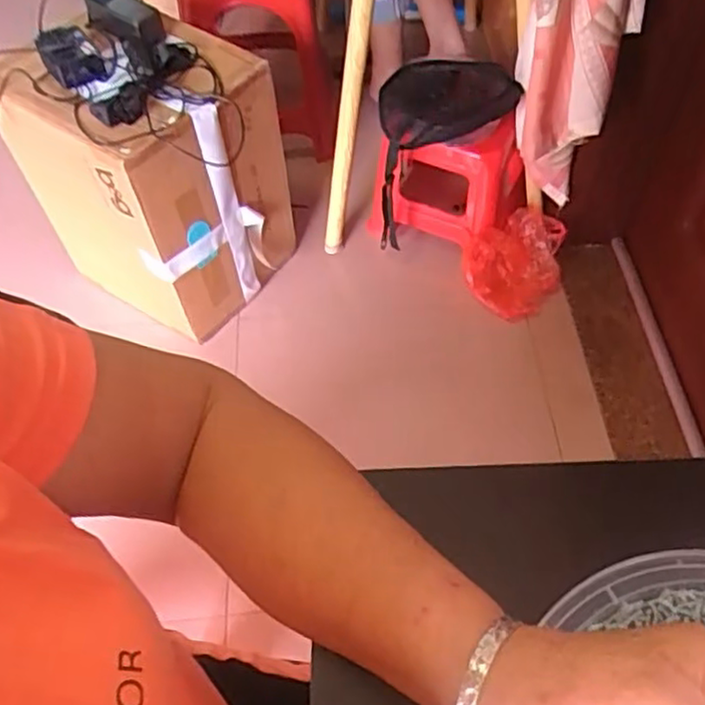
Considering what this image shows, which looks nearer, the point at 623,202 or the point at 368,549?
the point at 368,549

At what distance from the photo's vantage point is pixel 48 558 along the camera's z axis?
0.26 metres

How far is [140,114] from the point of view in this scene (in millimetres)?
1075

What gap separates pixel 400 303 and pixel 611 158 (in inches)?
21.08

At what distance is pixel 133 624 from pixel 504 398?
1.12m

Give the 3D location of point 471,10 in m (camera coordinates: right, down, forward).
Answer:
(0.342, -0.963, 1.933)

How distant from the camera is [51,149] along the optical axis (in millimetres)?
1170

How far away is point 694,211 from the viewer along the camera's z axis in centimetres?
126.8

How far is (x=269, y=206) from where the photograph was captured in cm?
139.4

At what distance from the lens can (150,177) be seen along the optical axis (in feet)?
3.52

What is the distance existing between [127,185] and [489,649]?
98.1 centimetres

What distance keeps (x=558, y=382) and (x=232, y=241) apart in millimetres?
676

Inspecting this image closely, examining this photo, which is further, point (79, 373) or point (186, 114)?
point (186, 114)

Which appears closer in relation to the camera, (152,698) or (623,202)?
(152,698)

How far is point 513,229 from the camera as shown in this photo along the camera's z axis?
1.37 m

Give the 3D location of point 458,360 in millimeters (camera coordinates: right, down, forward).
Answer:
(224, 17, 1395)

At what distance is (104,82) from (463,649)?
3.557ft

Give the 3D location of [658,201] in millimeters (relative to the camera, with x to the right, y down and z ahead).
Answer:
(630, -310, 1346)

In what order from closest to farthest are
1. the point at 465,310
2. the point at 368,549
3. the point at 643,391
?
the point at 368,549, the point at 643,391, the point at 465,310

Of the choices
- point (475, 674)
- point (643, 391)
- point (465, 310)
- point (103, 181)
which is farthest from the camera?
point (465, 310)

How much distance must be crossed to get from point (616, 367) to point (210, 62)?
91.8 cm

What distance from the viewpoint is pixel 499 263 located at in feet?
4.60

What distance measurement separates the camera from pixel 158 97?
110.7 centimetres
